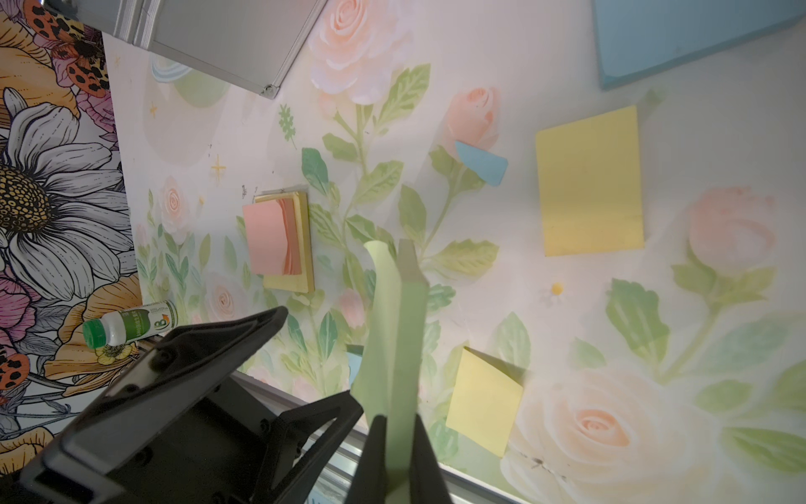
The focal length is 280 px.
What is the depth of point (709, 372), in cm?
16.9
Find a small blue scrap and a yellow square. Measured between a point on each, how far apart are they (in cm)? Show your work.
Small blue scrap: at (485, 163), depth ≈ 21.5 cm
Yellow square: at (589, 158), depth ≈ 17.6 cm
Offset in the image plane ≈ 5.3 cm
Depth offset = 21.5 − 17.6 = 3.9 cm
Total distance = √(offset in the image plane² + depth offset²) = √(5.3² + 3.9²) = 6.6 cm
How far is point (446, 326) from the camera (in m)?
0.250
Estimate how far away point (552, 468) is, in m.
0.222
